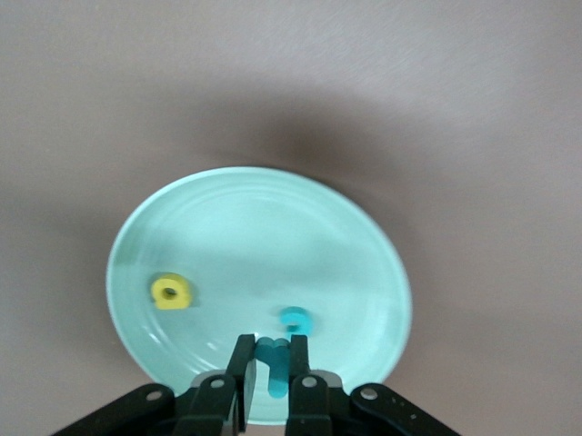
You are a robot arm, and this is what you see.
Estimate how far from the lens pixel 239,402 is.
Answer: 12.6cm
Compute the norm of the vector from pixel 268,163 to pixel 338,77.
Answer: 6.5cm
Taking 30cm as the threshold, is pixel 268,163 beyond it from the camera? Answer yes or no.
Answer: no
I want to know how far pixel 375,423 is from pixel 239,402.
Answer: 5.0cm
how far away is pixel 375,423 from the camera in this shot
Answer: 10.0cm
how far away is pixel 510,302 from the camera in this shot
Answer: 24.0cm
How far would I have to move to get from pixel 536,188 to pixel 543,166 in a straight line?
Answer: 1.3cm
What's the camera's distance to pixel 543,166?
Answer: 20.6cm
